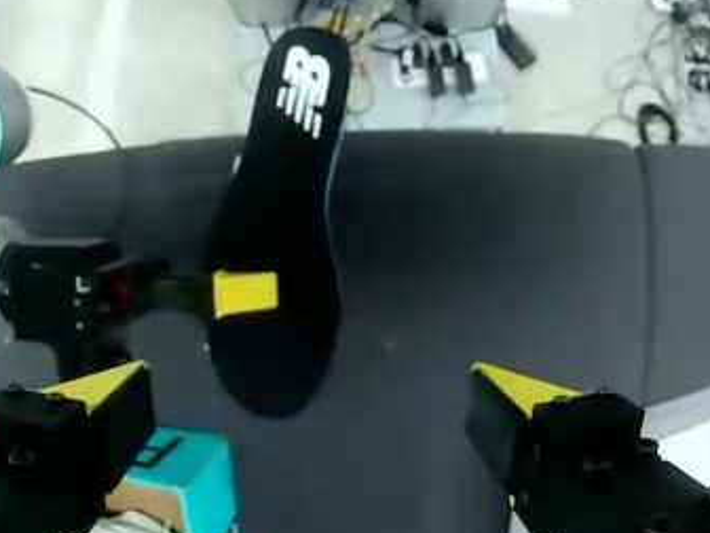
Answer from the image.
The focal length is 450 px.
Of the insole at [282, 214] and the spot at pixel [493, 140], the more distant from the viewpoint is the spot at pixel [493, 140].
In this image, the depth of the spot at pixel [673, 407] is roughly 508 mm.
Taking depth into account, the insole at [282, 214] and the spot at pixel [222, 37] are 1333 mm apart.
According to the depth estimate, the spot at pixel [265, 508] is 554 mm from the camera.
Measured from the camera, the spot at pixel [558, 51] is 1268 mm away.
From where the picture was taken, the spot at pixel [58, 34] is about 1353 mm away.
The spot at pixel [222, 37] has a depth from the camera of 1313 mm.
